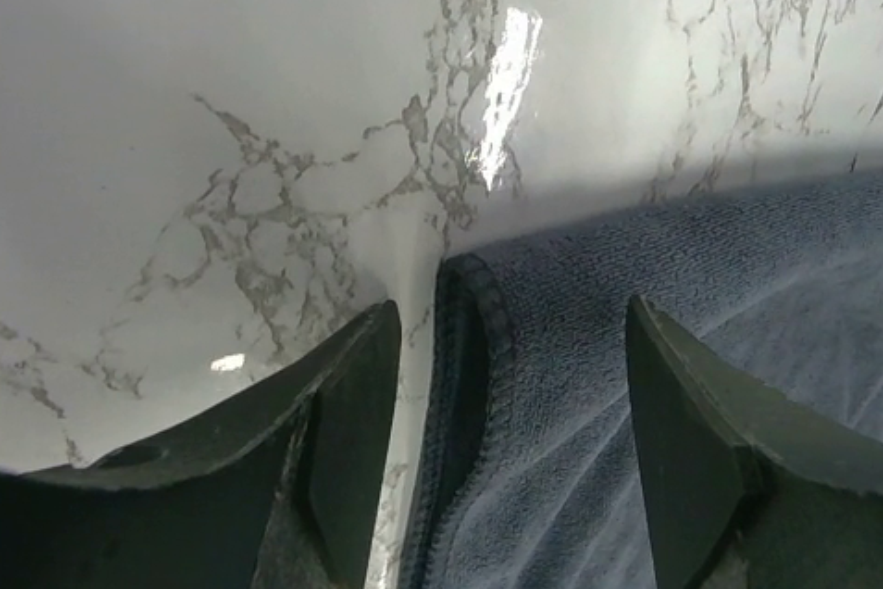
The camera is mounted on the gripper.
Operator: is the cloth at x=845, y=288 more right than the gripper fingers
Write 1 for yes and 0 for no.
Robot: 1
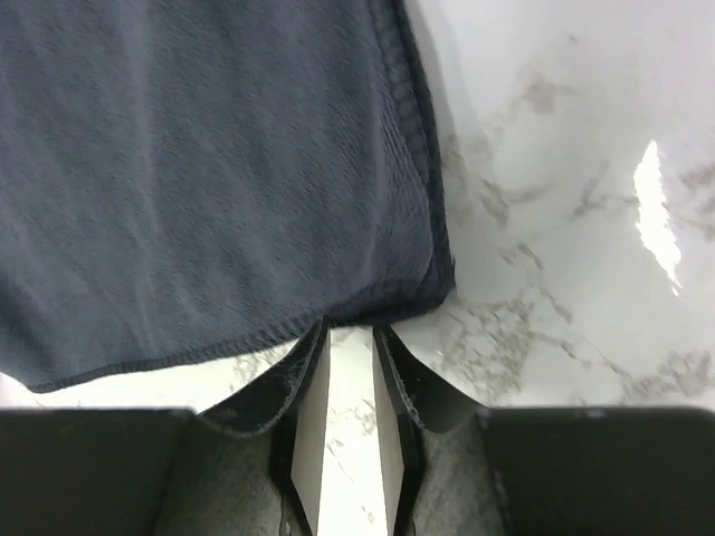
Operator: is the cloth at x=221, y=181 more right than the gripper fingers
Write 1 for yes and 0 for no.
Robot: 0
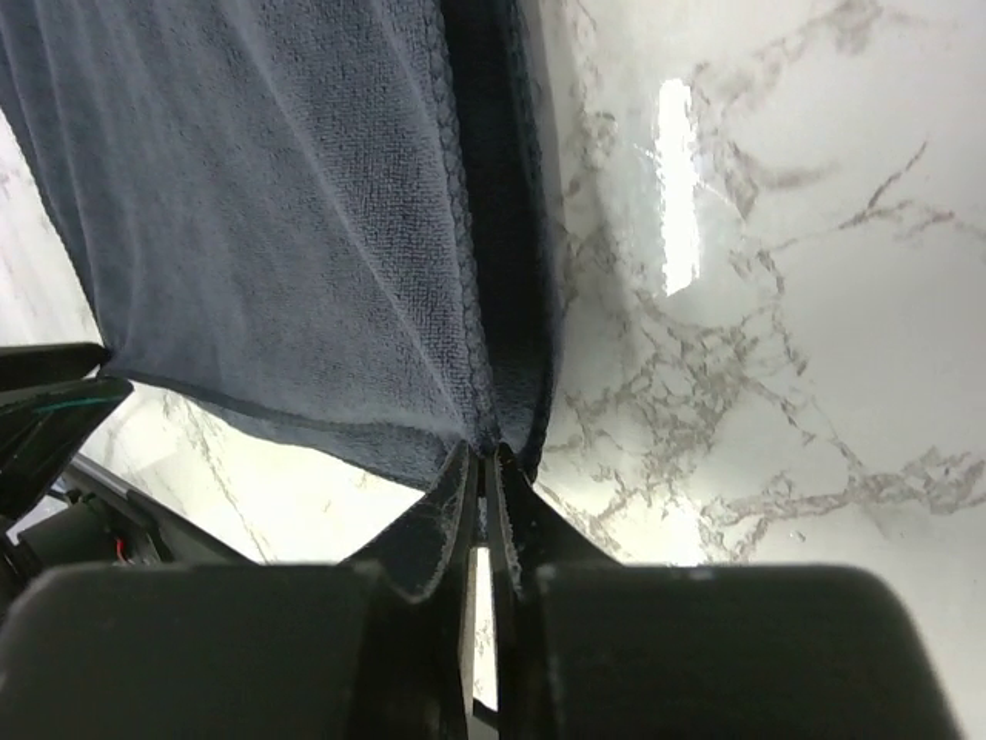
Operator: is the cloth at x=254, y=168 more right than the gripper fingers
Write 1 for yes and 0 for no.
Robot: 0
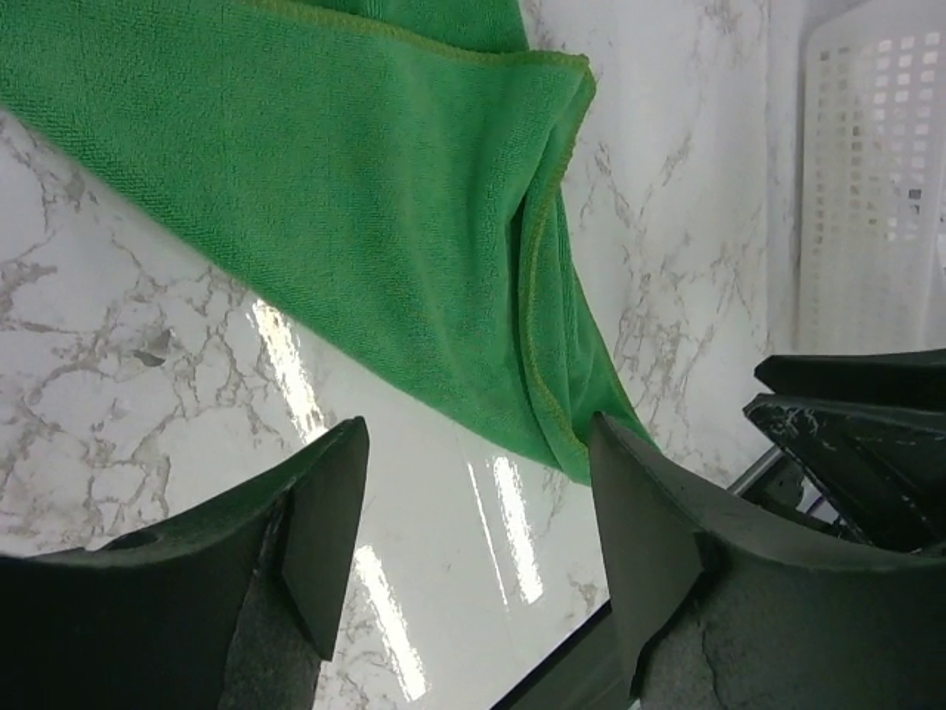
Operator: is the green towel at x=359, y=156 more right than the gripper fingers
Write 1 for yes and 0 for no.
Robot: 0
